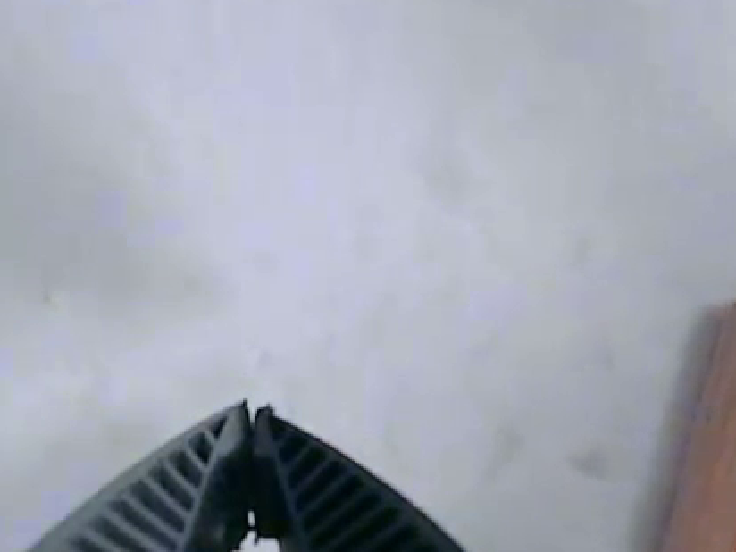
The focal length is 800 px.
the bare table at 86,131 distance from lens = 5.4 in.
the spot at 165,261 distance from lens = 5.7 in.
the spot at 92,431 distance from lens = 6.1 in.
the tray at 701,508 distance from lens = 6.4 in.
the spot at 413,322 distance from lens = 6.0 in.
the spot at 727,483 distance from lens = 6.4 in.
